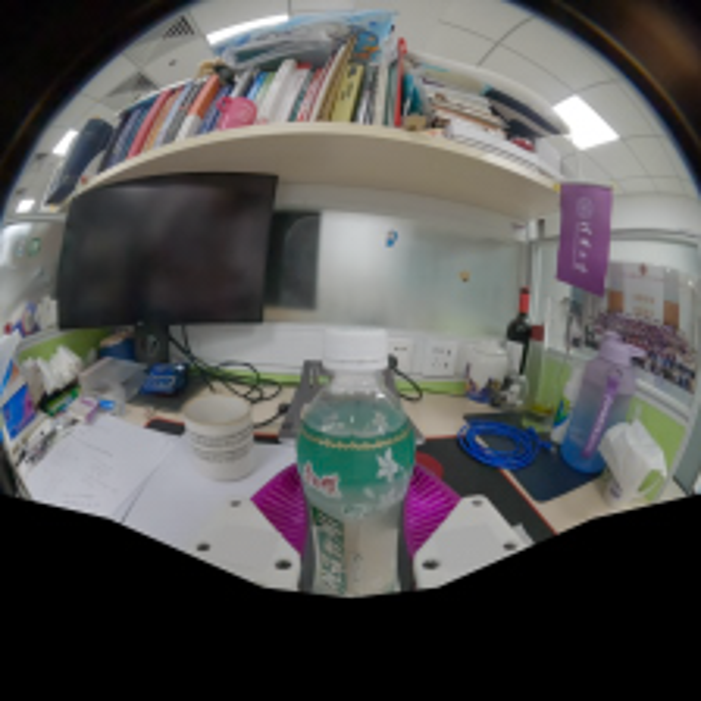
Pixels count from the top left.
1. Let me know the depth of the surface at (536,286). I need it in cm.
58.0 cm, roughly.
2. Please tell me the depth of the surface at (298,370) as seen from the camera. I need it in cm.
Roughly 61.9 cm.
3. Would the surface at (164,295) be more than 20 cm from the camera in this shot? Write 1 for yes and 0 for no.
1
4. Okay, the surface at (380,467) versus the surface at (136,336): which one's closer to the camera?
The surface at (380,467), I think.
